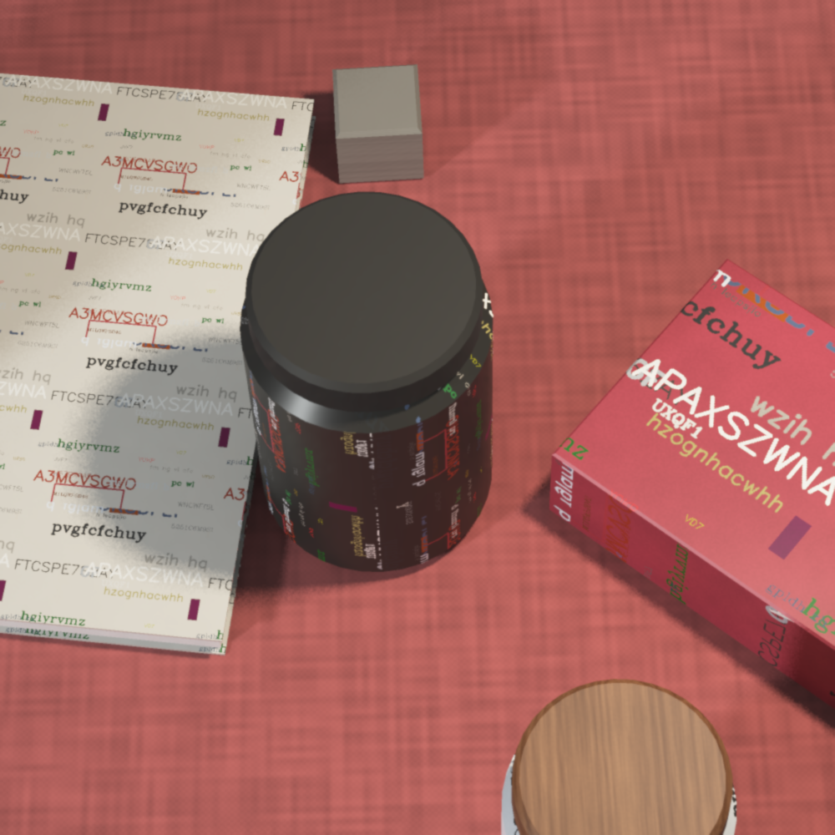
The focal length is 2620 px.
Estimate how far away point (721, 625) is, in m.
0.823
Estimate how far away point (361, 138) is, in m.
0.889
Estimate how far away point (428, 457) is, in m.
0.776
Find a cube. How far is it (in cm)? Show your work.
Location: (378, 123)
Edge pixels: (375, 67), (381, 180)
Span in the image = sqrt((381 - 375)^2 + (180 - 67)^2) = 113 px
Actual span ≈ 3.9 cm
Depth = focal length * actual span / span in the image = 2620 * 3.9 / 113 = 90.4 cm
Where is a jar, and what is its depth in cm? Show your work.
Location: (370, 380)
Edge pixels: (247, 380), (491, 382)
Span in the image = sqrt((491 - 247)^2 + (382 - 380)^2) = 244 px
Actual span ≈ 7.3 cm
Depth = focal length * actual span / span in the image = 2620 * 7.3 / 244 = 78.4 cm
